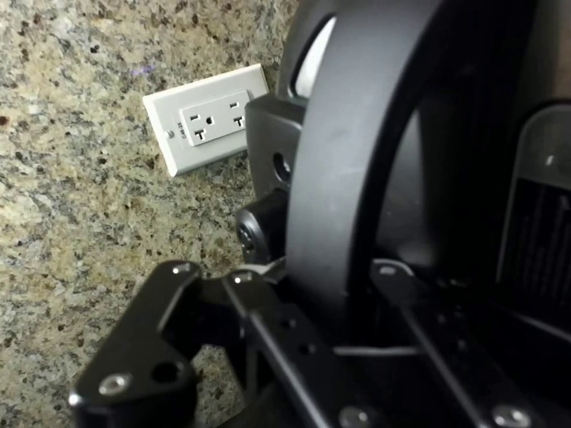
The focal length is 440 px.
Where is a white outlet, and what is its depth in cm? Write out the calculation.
Position in the image: (194, 110)
Edges: (201, 80), (224, 157)
Apparent size = √((224 - 201)² + (157 - 80)²) = 80 px
True size ≈ 7.1 cm
Depth = focal length × true size / apparent size = 440 × 7.1 / 80 = 39.0 cm
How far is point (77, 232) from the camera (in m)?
0.360
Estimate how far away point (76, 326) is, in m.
0.364
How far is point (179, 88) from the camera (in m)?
0.381
